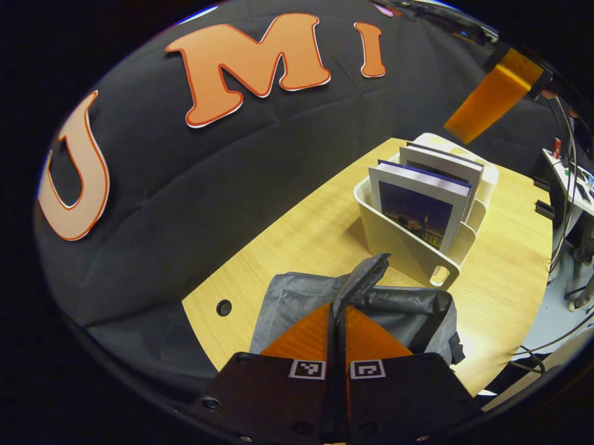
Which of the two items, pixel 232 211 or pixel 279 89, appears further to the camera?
pixel 232 211

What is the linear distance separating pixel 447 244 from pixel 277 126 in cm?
47.3

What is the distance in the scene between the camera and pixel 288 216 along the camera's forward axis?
25.60 inches

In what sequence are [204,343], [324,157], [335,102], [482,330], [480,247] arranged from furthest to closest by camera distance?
[324,157] > [335,102] > [204,343] > [480,247] > [482,330]

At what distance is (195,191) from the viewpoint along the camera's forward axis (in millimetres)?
415

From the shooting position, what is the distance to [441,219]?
0.241 metres

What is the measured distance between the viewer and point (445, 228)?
0.798ft

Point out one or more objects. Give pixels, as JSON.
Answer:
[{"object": "white equipment stand", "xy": [573, 180]}]

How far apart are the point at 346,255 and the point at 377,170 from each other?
0.265m

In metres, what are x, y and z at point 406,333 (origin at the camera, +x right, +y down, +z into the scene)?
(0.186, 0.230, 0.262)

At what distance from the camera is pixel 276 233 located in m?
0.611

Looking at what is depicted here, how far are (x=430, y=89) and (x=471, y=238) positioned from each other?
0.983 meters

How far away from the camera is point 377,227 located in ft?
1.119

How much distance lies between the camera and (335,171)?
2.225 feet

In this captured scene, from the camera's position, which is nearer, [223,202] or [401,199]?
[401,199]

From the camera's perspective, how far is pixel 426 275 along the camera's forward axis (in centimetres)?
30.8

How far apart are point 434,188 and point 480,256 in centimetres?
29.9

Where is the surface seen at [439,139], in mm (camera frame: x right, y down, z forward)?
(379, -271, 395)
